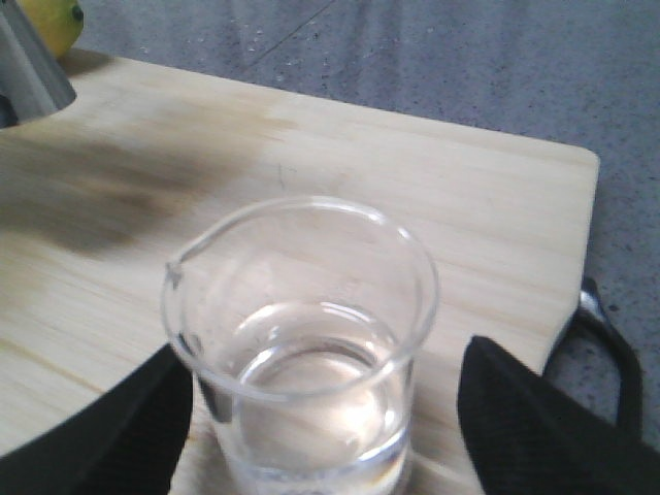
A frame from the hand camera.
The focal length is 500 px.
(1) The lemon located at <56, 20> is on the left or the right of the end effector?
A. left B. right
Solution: A. left
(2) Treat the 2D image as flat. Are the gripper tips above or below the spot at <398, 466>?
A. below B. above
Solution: B. above
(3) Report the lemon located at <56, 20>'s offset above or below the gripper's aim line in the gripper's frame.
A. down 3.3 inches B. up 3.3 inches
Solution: B. up 3.3 inches
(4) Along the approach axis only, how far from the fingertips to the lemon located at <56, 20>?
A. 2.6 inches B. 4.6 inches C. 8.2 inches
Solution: C. 8.2 inches
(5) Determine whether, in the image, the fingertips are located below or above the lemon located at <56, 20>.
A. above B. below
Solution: B. below
